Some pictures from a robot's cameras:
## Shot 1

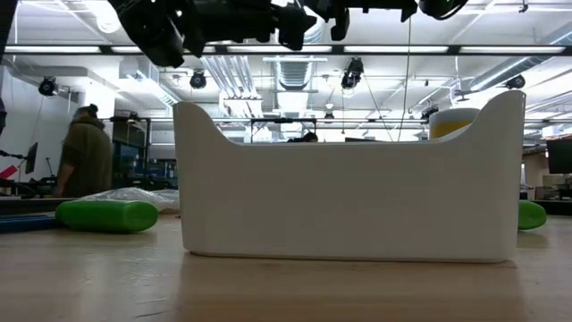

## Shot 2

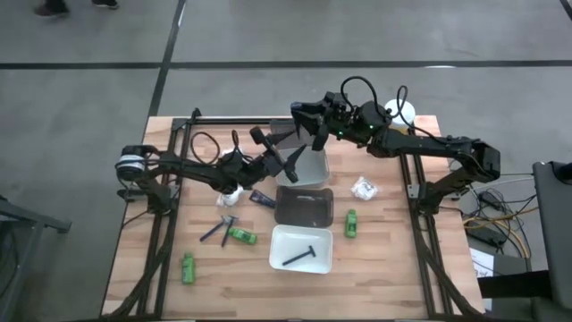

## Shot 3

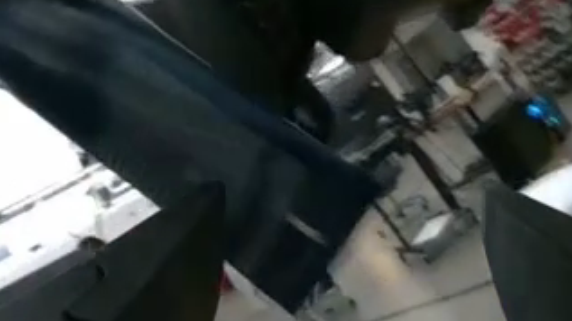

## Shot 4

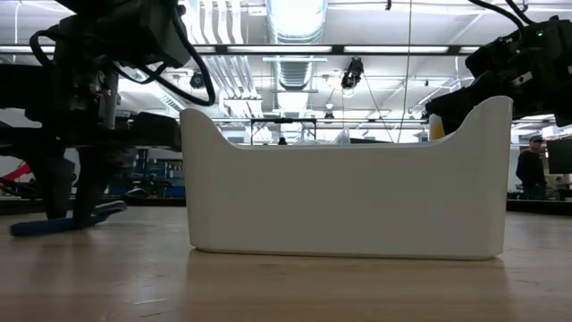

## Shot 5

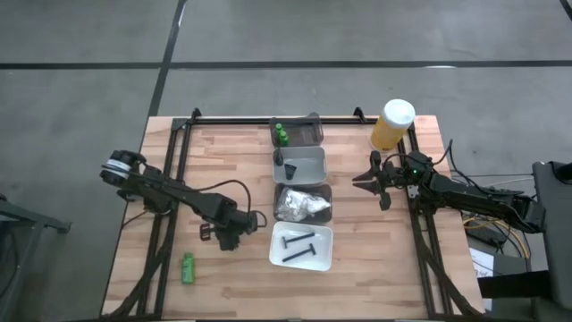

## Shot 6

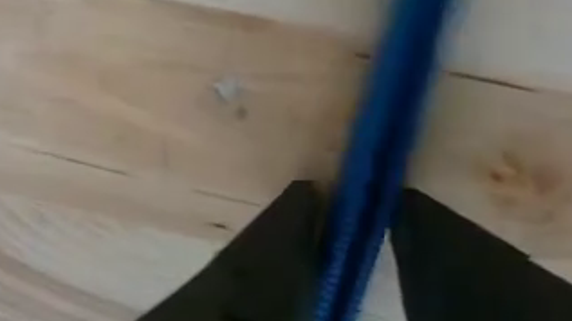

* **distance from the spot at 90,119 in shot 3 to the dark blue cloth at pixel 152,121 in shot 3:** 13 millimeters
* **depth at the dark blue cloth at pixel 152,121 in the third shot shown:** 118 millimeters
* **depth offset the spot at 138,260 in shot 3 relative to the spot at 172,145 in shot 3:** -42 millimeters
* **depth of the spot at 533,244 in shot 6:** 111 millimeters
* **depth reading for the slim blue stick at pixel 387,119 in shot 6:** 102 millimeters
